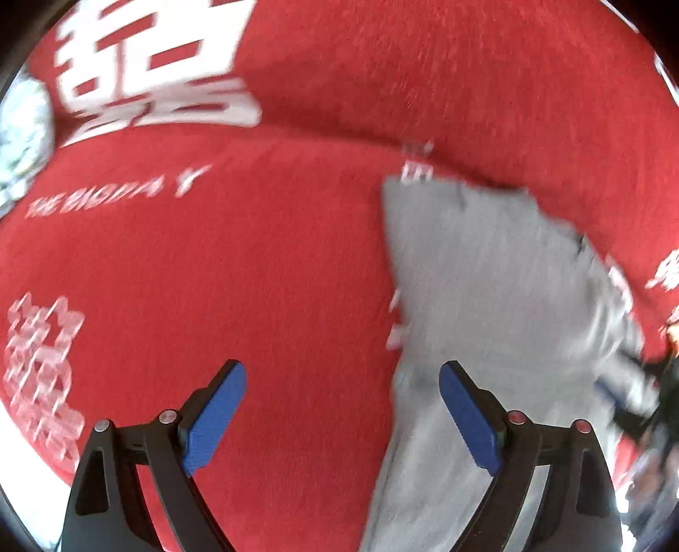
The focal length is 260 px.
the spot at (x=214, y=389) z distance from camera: 0.086 metres
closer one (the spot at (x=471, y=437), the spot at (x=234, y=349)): the spot at (x=471, y=437)
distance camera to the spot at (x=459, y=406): 0.088 metres
